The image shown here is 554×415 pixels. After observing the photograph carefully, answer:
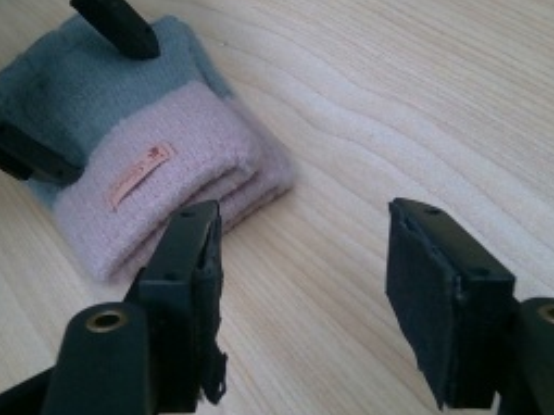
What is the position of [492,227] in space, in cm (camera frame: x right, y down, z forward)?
(7.9, 0.7, 17.5)

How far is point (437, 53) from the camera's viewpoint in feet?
0.68

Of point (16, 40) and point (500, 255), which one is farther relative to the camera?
point (16, 40)

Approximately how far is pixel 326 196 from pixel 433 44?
8.6 centimetres

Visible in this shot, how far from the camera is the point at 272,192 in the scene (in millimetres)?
190

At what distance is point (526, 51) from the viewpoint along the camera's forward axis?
200 mm

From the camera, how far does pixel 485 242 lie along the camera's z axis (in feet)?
0.57

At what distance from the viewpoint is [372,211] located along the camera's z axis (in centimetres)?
18.6

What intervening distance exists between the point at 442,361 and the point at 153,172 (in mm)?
126

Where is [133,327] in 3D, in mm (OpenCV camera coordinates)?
(-20, 17, 66)

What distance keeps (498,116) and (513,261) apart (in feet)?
0.20

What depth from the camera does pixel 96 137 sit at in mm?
204

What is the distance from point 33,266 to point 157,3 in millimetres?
153

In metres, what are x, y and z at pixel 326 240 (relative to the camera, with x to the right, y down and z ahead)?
(0.019, 0.013, 0.185)

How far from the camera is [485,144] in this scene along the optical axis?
18.8 cm

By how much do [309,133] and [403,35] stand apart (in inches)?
2.52

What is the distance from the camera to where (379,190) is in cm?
18.9

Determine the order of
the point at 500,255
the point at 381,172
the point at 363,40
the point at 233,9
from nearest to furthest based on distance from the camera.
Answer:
the point at 500,255
the point at 381,172
the point at 363,40
the point at 233,9

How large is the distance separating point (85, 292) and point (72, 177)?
4.9cm

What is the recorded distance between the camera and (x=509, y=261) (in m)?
0.17

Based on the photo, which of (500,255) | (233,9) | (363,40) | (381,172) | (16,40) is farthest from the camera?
(16,40)

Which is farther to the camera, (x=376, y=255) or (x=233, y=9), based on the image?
(x=233, y=9)

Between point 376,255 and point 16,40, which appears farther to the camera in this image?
point 16,40
